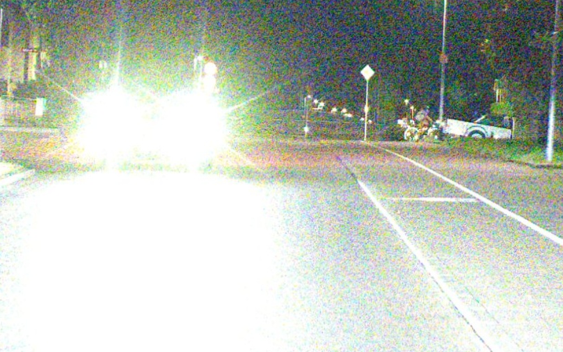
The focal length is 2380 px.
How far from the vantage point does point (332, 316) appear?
1611cm

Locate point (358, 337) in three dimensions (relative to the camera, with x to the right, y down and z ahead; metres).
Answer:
(0.48, 1.00, 14.97)

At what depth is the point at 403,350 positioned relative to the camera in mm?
14258

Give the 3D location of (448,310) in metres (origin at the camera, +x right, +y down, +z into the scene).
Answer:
(1.19, 0.95, 16.94)

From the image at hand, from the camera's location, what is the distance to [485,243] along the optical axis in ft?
79.3

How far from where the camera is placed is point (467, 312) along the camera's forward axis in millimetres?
16710

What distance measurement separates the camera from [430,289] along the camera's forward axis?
18.6 meters

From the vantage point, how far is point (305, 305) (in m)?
17.1

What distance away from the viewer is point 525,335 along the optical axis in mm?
14863

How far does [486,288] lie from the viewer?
18.5 metres

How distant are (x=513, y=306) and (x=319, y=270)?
12.5 ft

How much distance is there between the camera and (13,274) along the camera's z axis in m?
19.0

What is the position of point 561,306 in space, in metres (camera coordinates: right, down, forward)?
(1.99, 0.92, 16.95)
